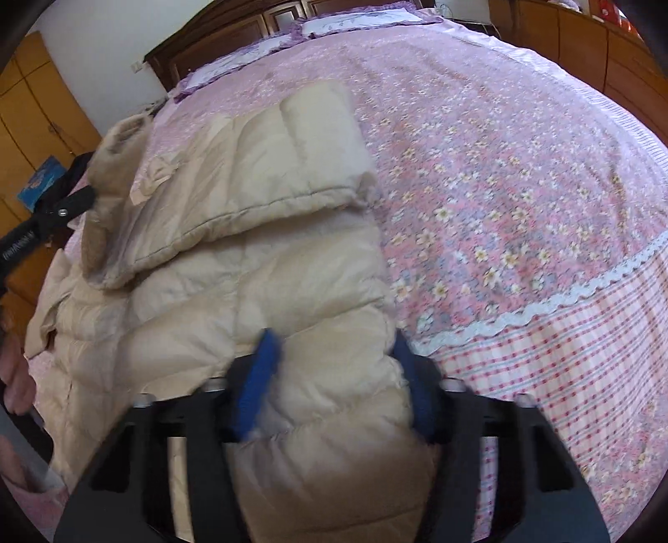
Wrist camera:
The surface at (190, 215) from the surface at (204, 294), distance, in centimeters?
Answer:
5.4 cm
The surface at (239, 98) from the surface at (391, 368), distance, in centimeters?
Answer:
63.0 cm
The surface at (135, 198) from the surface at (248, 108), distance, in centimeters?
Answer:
25.9 cm
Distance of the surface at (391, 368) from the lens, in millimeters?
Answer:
89 mm
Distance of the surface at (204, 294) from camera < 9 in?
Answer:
yes
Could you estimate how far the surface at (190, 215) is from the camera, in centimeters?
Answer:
14.7 cm
